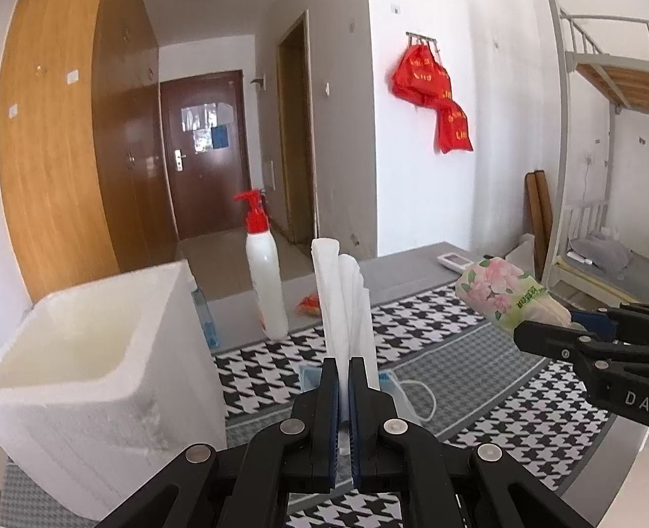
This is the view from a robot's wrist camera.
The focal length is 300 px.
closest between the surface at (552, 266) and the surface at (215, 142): the surface at (552, 266)
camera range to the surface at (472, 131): 1.53 m
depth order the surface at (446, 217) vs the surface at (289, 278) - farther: the surface at (289, 278)
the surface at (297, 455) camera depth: 0.07 m
